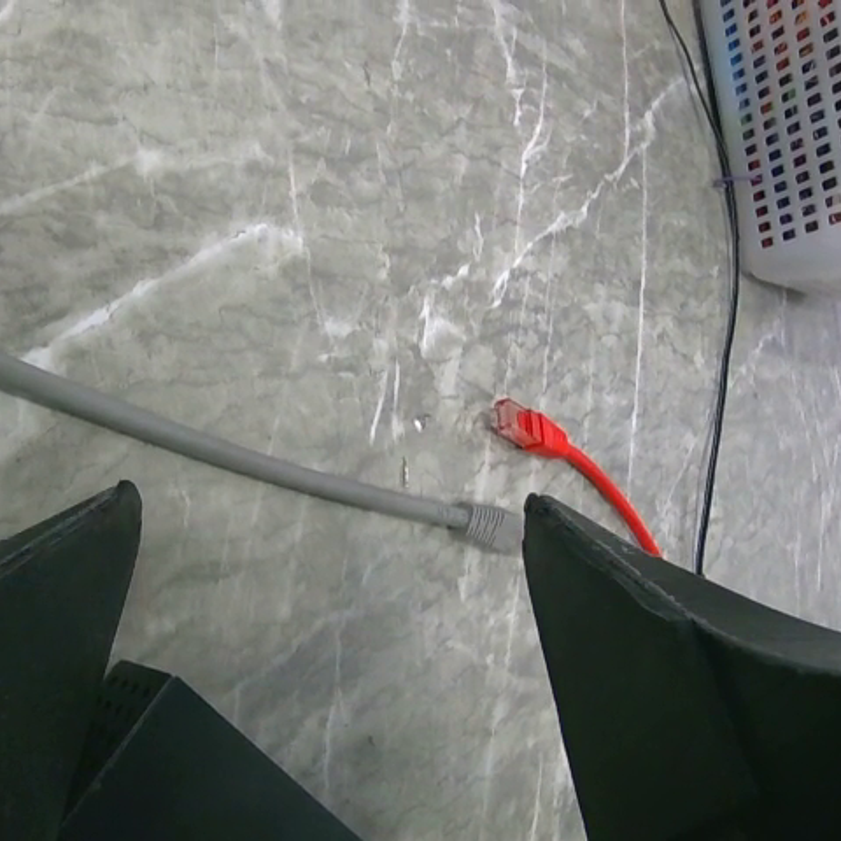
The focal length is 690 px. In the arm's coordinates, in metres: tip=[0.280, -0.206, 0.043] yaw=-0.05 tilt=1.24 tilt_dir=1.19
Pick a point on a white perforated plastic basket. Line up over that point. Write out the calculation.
White perforated plastic basket: pixel (810, 79)
Going straight down, the gripper lands at: (236, 516)
Offset right in the picture ~ 0.340 m
Offset up in the picture ~ 0.282 m
Picture right, in the arm's axes = (cos(yaw), sin(yaw)) = (cos(-0.05), sin(-0.05)) = (0.999, -0.050)
Picture up, in the arm's axes = (-sin(yaw), cos(yaw)) = (0.050, 0.999)
Move = offset right * picture right + offset up * picture up = 0.340 * (0.999, -0.050) + 0.282 * (0.050, 0.999) = (0.354, 0.265) m
Goal = tip + move = (0.280, -0.206) + (0.354, 0.265) = (0.634, 0.059) m
Length of the move = sqrt(0.354**2 + 0.265**2) = 0.442 m
Already lined up (within 0.02 m)? 0.442 >= 0.02, so no
